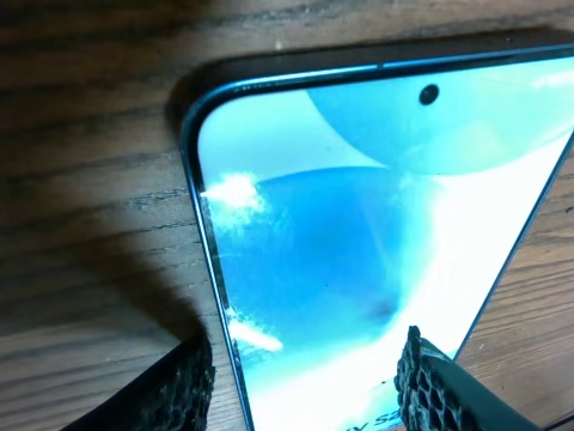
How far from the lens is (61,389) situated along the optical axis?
0.094m

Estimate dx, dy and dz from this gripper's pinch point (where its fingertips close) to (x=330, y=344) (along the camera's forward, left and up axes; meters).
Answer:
(0.007, -0.007, 0.000)

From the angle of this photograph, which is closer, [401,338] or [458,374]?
[458,374]

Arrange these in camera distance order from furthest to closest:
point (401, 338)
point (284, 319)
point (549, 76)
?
1. point (401, 338)
2. point (284, 319)
3. point (549, 76)

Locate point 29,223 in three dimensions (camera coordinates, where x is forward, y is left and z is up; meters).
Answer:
(0.063, 0.041, -0.001)

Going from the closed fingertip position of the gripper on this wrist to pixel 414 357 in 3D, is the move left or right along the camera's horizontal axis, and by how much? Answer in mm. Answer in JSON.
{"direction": "right", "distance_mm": 24}

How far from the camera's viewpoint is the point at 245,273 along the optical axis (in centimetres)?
7.5

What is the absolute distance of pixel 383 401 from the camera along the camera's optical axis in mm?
143

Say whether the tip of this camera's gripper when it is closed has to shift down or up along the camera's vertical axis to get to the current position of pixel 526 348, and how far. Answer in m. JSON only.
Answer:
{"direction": "down", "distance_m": 0.031}

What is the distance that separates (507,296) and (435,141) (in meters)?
0.098

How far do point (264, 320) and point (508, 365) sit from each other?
16.5 cm

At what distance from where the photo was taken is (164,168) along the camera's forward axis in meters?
0.065

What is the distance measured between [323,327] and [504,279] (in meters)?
0.071

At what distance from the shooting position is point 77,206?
64 millimetres

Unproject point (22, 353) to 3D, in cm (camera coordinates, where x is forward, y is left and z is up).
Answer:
(8.3, 5.5, -2.8)

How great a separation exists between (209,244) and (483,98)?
5.2cm

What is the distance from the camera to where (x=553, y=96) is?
0.215ft

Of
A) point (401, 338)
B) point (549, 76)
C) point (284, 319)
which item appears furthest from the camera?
point (401, 338)

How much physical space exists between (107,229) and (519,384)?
0.248 meters

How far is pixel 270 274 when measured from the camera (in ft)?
0.252

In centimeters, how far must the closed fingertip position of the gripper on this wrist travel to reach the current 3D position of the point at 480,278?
5.1

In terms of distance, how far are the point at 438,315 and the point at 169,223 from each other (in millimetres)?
80

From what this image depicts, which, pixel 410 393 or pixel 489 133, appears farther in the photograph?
pixel 410 393

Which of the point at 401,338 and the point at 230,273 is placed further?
the point at 401,338

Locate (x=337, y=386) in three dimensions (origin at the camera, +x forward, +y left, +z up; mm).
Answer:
(121, -16, -54)

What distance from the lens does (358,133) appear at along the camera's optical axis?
0.060 m

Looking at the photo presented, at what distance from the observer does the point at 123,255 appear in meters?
0.073
